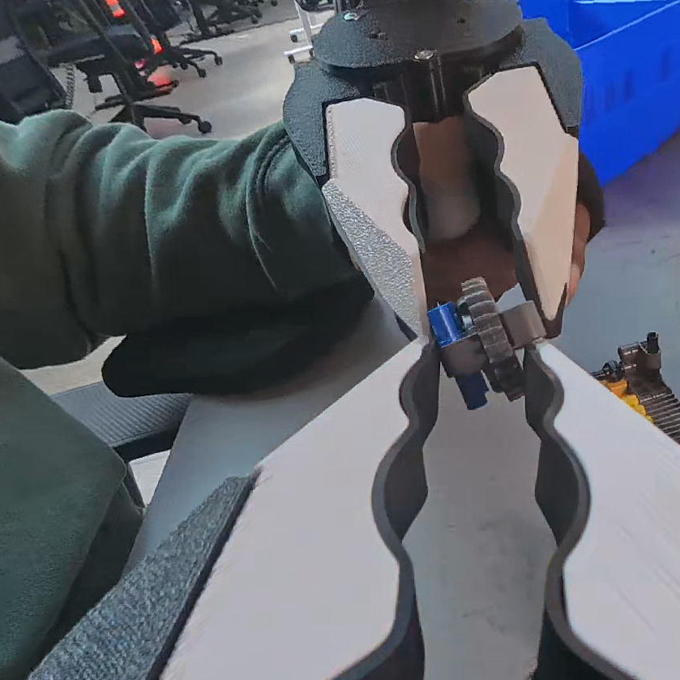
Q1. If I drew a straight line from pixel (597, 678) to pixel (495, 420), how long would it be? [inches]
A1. 9.5 in

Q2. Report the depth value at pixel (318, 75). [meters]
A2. 0.239 m

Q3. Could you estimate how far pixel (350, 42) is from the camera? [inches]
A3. 9.4 in

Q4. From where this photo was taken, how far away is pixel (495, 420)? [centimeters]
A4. 29.8 cm

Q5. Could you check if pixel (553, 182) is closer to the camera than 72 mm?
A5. No

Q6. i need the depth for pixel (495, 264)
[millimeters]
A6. 252 mm

